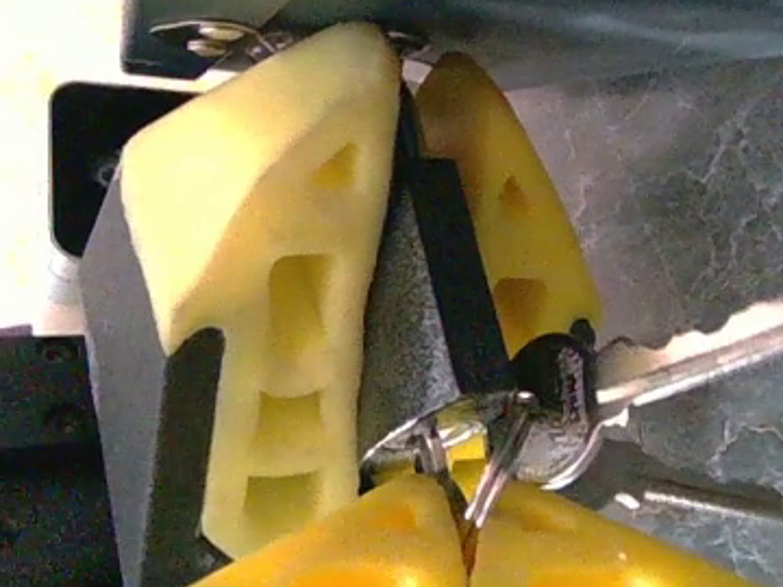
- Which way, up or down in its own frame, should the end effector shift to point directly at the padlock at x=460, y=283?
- It's up.
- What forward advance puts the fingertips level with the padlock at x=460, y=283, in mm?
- Something like 8mm.
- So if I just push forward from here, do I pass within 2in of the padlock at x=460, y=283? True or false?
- true
